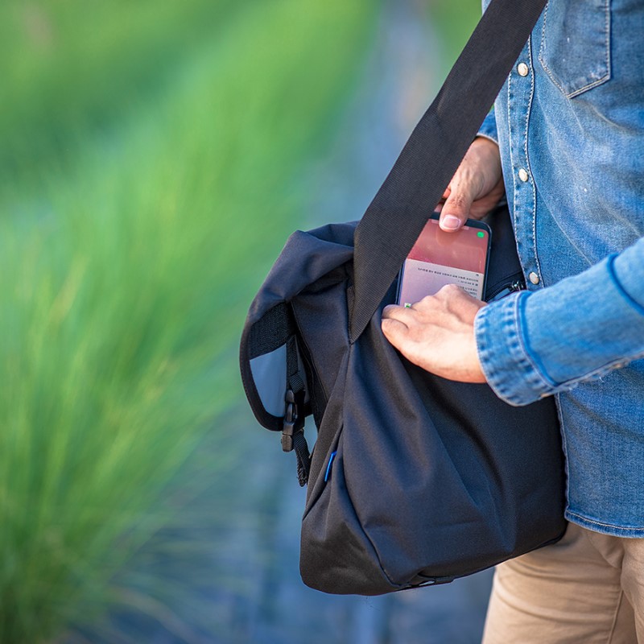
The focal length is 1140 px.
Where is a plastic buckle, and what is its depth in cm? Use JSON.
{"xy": [292, 418], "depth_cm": 97.9}
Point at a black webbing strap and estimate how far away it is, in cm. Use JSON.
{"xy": [295, 414], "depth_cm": 98.1}
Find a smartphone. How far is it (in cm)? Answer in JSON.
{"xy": [445, 262], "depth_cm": 96.6}
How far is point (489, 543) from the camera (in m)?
0.905
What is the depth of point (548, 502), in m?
0.958
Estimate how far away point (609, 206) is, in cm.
88.5
